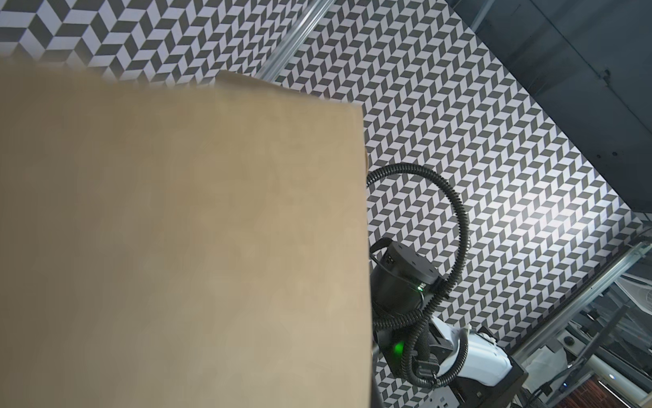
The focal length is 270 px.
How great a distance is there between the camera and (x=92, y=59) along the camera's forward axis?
421mm

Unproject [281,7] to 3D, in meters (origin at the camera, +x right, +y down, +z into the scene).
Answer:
(-0.096, -0.409, 0.631)

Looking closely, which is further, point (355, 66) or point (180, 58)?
point (355, 66)

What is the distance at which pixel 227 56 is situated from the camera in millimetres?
608

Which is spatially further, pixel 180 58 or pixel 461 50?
pixel 461 50

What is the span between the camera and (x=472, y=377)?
14.07 inches

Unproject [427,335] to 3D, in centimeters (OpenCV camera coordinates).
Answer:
(11.3, 13.7, 28.5)

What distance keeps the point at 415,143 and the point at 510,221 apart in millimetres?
337

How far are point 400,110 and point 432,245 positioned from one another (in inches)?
14.08

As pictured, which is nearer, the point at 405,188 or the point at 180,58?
the point at 180,58

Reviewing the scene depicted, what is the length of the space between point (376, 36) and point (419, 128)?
249 millimetres

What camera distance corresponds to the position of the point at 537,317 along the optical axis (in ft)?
2.427

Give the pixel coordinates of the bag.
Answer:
(142, 253)

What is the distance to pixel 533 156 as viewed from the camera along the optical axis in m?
0.711

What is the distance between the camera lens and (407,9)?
0.711 m

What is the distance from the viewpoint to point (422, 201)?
0.735 meters

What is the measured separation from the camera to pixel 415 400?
2.531 feet

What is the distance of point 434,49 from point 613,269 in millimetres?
741
